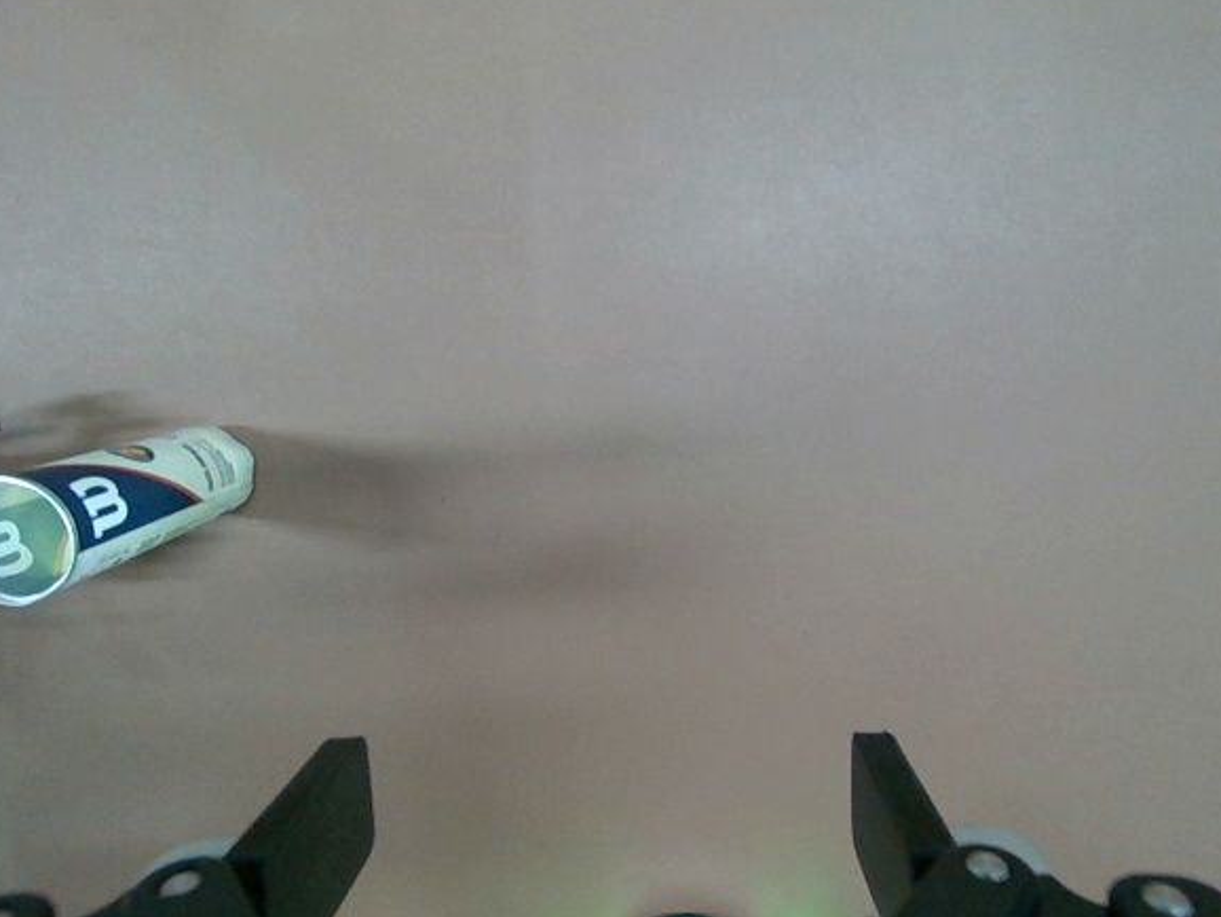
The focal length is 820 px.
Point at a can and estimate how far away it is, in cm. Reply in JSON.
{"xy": [66, 520], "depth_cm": 45.8}
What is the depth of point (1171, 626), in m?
0.654
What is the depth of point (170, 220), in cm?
63.1
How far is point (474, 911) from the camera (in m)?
0.728
